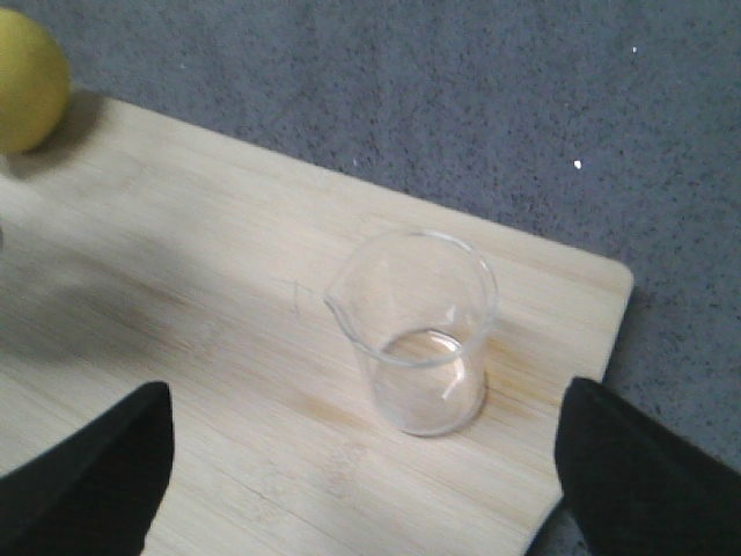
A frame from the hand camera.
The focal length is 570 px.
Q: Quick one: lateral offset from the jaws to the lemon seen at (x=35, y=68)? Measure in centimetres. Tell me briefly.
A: 17.5 cm left, roughly.
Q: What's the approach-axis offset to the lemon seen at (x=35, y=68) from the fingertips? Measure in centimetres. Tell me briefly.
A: 22.1 cm forward.
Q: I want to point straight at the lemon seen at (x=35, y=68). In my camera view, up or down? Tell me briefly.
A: Shift up.
